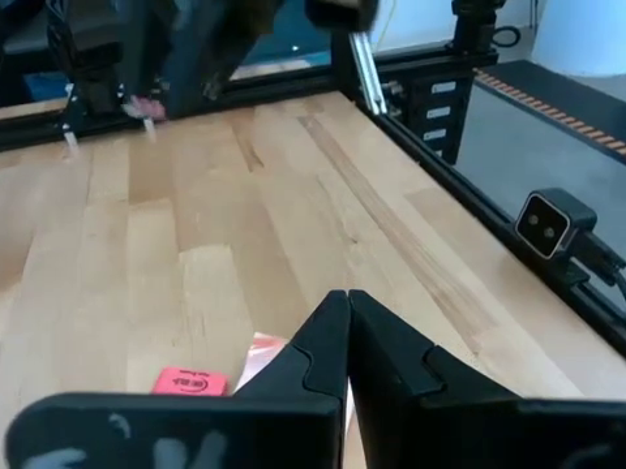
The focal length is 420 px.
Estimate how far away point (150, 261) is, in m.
0.392
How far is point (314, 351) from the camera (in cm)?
7.2
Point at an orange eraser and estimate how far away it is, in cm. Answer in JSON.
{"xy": [180, 382], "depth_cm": 28.5}
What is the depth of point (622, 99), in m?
2.505
